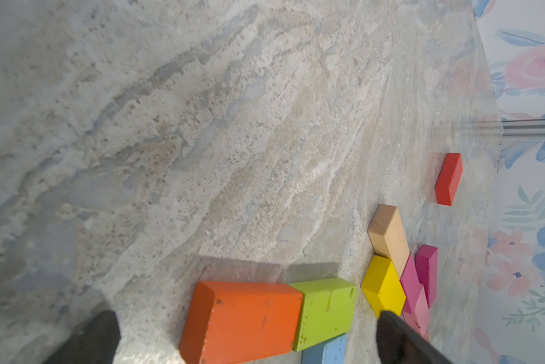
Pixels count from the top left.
fingertips to the orange block seen at (236,311)	20 millimetres
